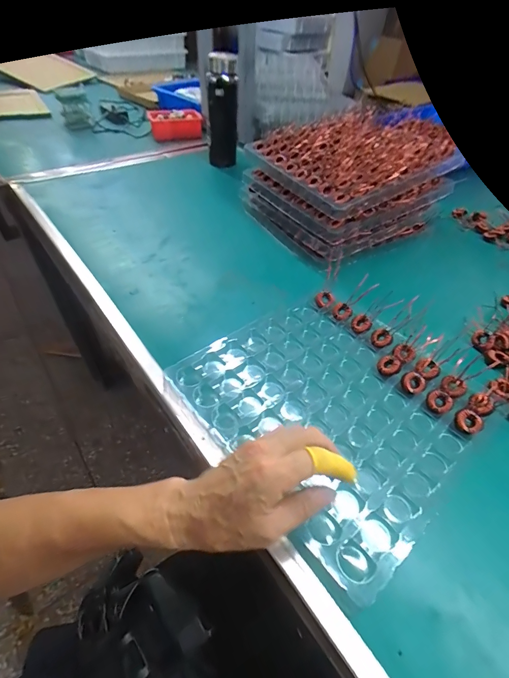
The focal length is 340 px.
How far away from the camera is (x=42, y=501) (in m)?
0.28

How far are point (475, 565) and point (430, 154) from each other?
0.60 m

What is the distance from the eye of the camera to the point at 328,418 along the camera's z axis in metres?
0.38

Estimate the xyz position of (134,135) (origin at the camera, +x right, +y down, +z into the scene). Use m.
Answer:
(-0.390, -0.663, 1.114)

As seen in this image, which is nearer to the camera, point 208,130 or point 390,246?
point 390,246

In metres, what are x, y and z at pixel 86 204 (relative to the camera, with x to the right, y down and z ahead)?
(-0.352, -0.281, 0.718)

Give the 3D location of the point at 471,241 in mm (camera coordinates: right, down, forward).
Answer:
(431, -195, 683)

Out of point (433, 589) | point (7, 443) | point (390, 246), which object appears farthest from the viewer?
point (7, 443)

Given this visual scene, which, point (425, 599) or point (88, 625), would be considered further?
point (88, 625)

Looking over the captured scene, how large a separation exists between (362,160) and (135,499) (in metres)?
0.62

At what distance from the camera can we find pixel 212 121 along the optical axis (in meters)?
0.86

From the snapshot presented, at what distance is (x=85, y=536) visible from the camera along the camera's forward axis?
26.5 centimetres

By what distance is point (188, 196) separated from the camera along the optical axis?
2.955 ft

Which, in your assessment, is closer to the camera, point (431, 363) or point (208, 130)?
point (431, 363)

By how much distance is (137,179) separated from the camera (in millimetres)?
787

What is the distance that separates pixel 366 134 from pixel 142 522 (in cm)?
72.4

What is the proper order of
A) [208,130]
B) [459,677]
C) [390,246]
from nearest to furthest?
[459,677], [390,246], [208,130]

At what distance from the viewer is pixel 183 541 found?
251mm

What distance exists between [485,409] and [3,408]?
1385 millimetres

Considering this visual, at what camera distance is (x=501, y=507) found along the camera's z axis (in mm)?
327

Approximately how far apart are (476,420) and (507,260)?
1.441 feet

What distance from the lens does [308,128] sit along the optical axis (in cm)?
68.2

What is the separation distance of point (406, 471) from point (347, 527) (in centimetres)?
9.0
